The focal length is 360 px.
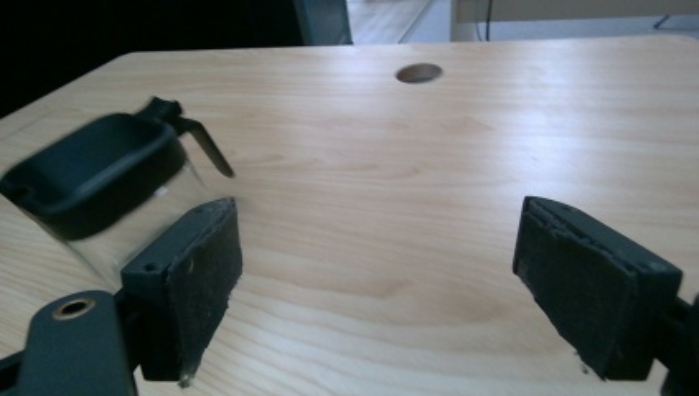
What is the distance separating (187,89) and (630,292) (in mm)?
503

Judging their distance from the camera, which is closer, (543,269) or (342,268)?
(543,269)

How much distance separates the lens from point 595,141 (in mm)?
257

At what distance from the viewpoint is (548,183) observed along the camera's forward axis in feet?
0.766

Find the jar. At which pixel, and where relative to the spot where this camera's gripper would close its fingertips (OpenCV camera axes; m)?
(103, 193), offset (-0.128, -0.008, 0.060)

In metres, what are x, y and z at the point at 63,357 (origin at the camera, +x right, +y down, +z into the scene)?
(-0.040, 0.023, 0.050)

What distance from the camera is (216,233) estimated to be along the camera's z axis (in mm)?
82

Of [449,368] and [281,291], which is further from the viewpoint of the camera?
[281,291]

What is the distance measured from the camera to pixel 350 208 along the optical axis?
0.247 meters

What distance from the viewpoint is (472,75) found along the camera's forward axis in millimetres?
361

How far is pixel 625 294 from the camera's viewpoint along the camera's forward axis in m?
0.062

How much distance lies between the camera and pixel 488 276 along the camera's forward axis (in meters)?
0.191

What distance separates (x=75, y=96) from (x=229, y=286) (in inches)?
23.29

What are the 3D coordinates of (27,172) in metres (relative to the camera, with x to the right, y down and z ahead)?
(-0.166, -0.013, 0.183)

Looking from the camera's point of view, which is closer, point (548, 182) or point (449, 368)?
point (449, 368)

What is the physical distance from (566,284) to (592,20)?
1.534 m

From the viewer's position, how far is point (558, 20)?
4.154 feet

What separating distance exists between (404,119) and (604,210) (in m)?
0.169
